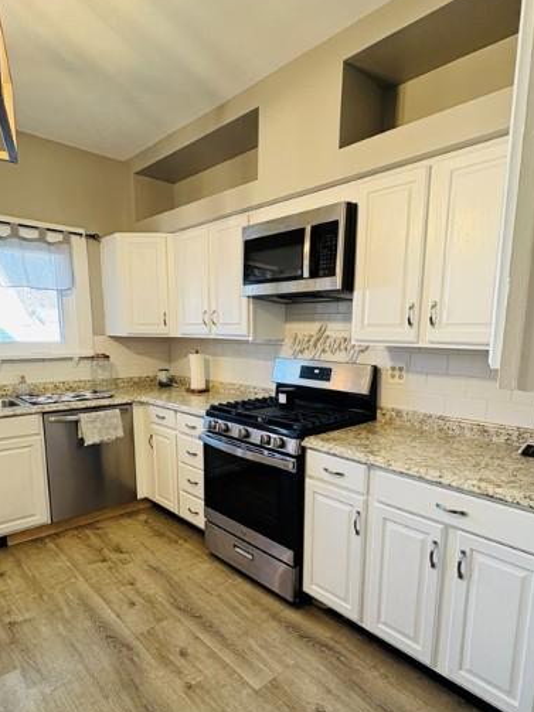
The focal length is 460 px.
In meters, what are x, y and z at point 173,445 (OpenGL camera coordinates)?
(-0.67, -0.66, -3.20)

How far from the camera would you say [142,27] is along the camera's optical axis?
2429 mm

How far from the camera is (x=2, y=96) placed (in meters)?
1.46

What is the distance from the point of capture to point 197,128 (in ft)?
11.0

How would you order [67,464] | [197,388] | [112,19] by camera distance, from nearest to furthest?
[112,19] → [67,464] → [197,388]

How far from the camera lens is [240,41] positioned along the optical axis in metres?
2.54

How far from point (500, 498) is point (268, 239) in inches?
73.6

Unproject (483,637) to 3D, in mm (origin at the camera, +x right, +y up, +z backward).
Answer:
(800, -1045, -1556)

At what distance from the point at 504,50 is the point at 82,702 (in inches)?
130

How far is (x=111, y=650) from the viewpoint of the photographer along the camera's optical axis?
1.95 m

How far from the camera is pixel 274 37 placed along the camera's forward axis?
2.49 meters

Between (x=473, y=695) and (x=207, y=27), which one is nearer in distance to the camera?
(x=473, y=695)

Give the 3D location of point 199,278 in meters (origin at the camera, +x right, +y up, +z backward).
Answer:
(-0.49, 0.53, -3.38)

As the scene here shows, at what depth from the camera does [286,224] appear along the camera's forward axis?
259cm

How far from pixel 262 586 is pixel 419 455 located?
4.14ft

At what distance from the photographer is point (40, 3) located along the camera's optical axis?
2267mm

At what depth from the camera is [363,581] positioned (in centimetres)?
196

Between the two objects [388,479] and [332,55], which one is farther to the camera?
[332,55]

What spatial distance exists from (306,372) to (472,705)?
184 centimetres

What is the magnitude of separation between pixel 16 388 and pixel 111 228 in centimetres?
155

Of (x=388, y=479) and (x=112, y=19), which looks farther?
(x=112, y=19)

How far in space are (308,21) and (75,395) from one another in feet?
9.05

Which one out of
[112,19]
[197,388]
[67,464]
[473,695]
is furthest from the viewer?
[197,388]
